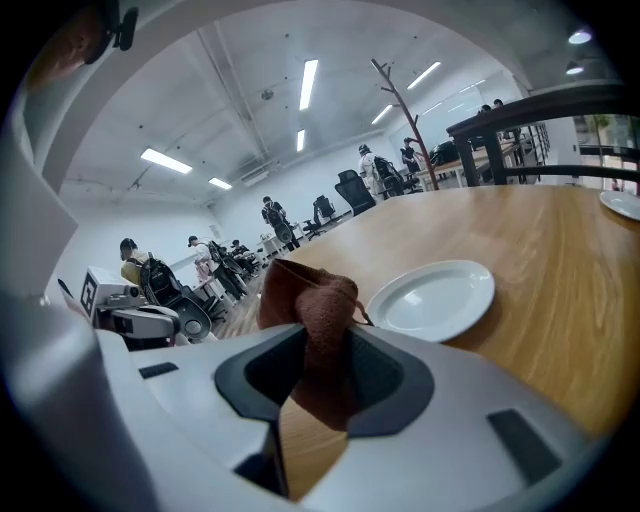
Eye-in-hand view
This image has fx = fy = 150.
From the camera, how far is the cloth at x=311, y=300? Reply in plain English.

Roughly 4.3 in from the viewpoint.

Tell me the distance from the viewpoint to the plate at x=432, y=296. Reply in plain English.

The camera is 6.9 in from the plate at x=432, y=296.

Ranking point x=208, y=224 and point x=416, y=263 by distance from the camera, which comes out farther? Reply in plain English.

Point x=208, y=224 lies farther out.

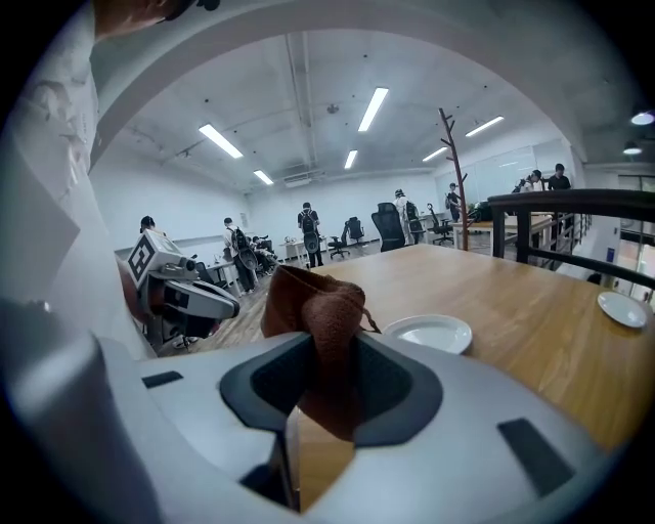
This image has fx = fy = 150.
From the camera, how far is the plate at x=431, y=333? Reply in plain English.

Roughly 10.2 in from the viewpoint.

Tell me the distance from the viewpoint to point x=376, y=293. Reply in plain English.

The camera is 19.2 in from point x=376, y=293.

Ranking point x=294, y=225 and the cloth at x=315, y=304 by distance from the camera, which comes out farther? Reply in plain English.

Point x=294, y=225 lies farther out.

